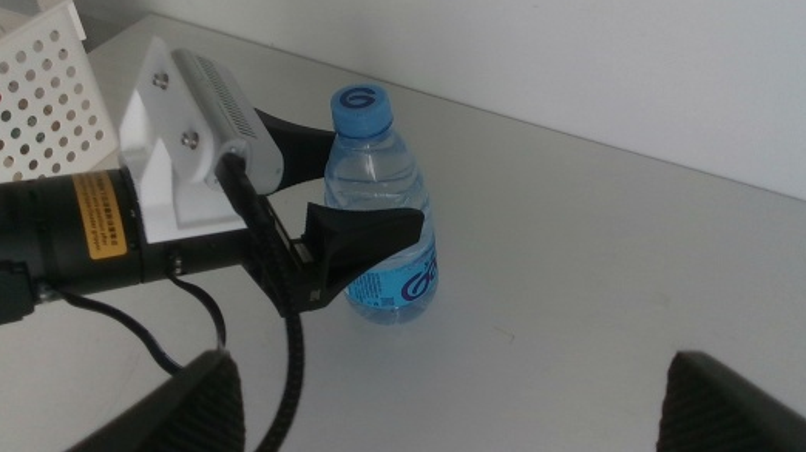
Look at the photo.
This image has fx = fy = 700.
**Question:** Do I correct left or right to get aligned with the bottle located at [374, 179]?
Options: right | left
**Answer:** left

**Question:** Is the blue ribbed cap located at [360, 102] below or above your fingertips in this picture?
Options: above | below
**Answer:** above

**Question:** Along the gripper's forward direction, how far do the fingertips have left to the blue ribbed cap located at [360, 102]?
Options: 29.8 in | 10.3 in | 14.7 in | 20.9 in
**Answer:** 10.3 in

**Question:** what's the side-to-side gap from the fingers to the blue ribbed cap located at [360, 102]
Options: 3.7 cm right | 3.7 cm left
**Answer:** 3.7 cm left

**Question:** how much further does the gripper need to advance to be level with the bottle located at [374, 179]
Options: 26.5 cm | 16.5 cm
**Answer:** 26.5 cm

